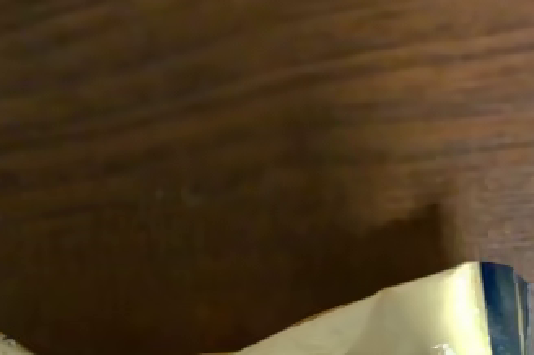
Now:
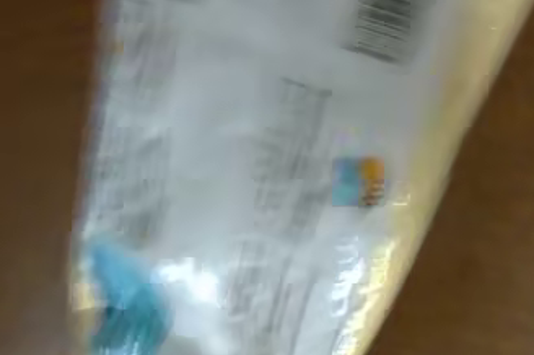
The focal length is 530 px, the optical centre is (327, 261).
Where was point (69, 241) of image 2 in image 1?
out of view
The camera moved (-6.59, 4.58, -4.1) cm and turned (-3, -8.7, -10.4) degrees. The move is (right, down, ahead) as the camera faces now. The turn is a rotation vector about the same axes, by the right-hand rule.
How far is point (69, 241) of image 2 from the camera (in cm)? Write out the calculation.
Match in image 1: out of view, so can't triangulate
Depth ~ 23.8 cm
